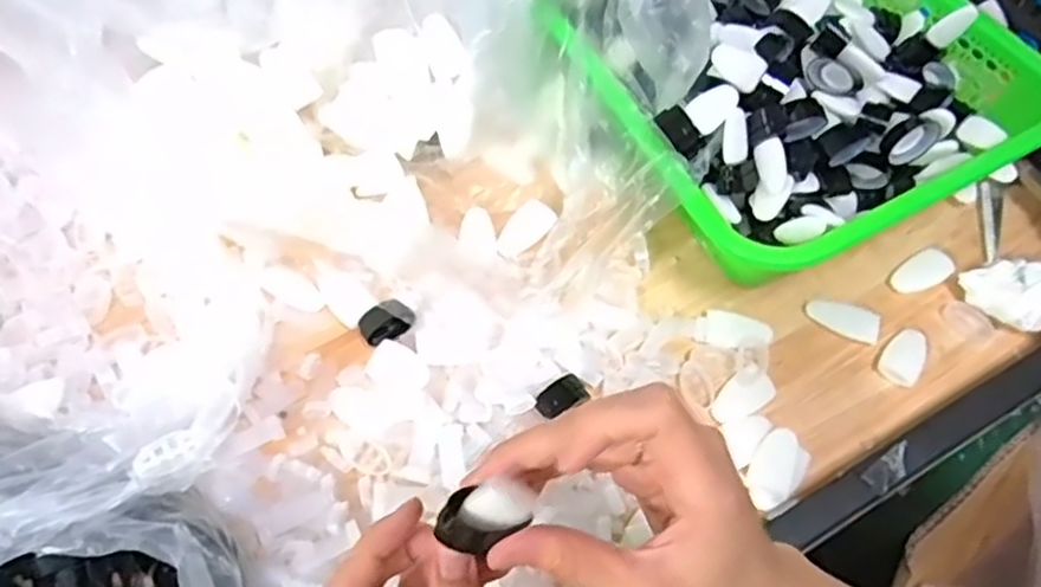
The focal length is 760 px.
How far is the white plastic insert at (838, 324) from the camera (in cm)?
49.1
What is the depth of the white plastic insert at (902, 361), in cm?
47.6
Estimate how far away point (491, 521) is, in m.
0.264
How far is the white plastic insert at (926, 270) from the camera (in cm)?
51.2
